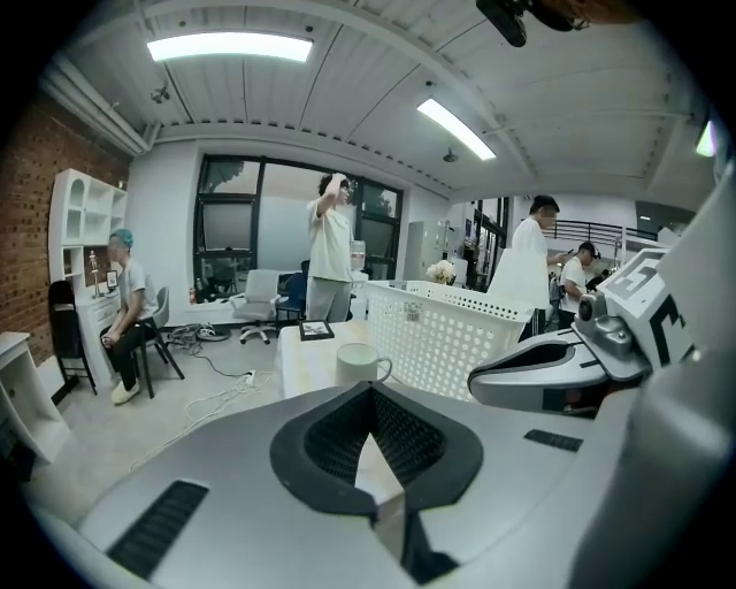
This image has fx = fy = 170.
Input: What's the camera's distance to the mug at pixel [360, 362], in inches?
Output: 11.6in
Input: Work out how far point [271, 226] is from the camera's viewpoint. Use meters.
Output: 2.402m
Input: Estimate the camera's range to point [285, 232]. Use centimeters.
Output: 253.0cm
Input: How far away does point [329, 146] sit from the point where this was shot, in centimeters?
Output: 211.0cm
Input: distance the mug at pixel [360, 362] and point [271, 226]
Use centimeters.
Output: 285.8cm
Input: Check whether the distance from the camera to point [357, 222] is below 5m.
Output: yes
